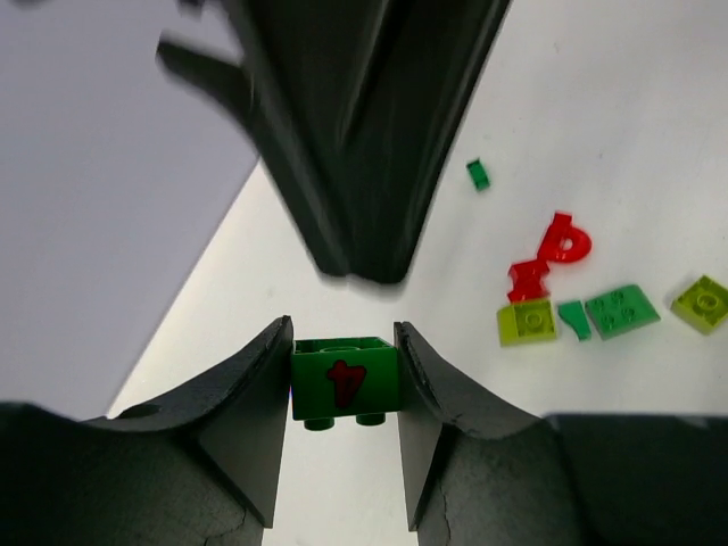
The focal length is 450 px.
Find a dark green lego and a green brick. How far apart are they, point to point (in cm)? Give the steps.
Dark green lego: at (347, 375), depth: about 13.1 cm
Green brick: at (622, 309), depth: about 35.6 cm
Gap across the image: about 21.4 cm
Depth gap = 35.6 - 13.1 = 22.5 cm
Straight-line distance = sqrt(gap across the image^2 + depth gap^2) = sqrt(21.4^2 + 22.5^2) = 31.1 cm
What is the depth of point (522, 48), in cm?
55.5
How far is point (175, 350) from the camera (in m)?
0.55
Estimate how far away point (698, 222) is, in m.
0.38
